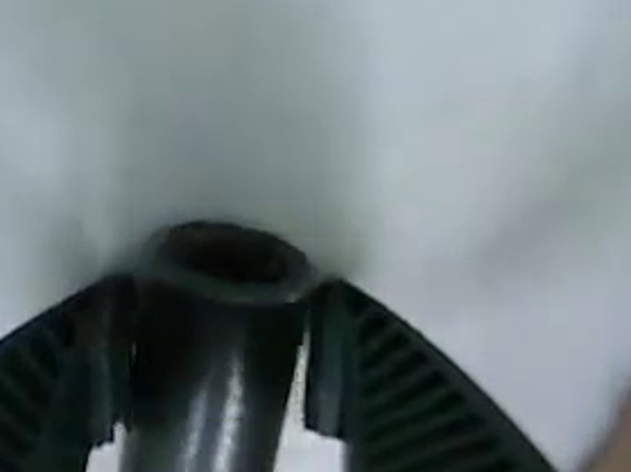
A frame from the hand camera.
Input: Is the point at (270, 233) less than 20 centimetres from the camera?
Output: yes
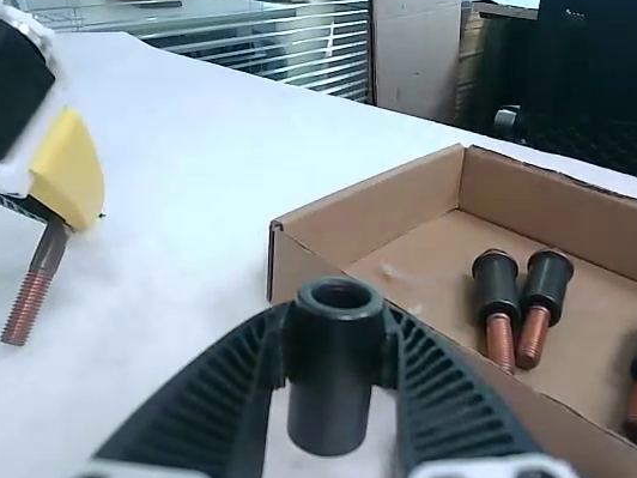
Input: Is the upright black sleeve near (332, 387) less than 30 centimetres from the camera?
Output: yes
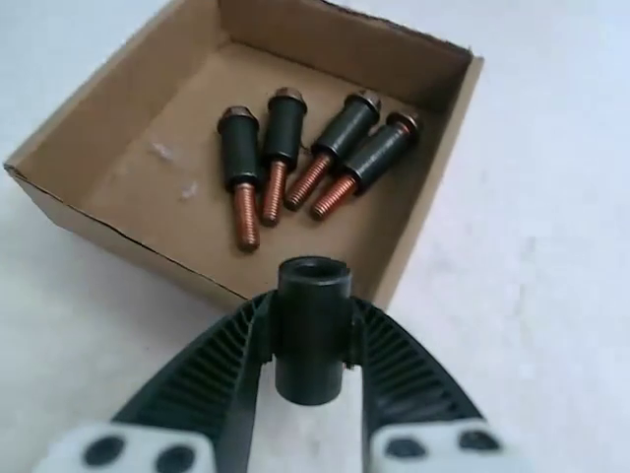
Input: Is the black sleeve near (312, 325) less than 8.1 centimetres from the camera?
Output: no
